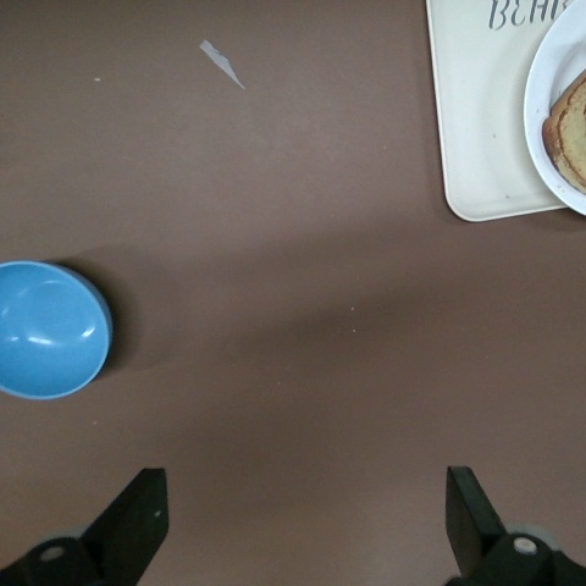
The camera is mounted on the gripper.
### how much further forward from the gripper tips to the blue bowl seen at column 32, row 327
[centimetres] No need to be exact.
31 centimetres.

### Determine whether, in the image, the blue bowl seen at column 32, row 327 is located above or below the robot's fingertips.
Above.

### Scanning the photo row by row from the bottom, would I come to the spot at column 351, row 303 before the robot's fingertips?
No.

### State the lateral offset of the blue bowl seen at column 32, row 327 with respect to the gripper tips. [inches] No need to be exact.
Left: 12 inches.

